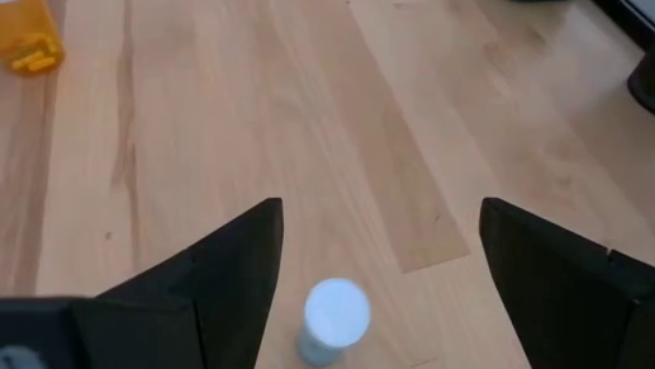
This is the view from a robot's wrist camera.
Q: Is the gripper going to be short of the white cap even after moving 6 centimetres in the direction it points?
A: No.
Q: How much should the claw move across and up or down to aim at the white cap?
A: 1.3 centimetres left; 6.4 centimetres down.
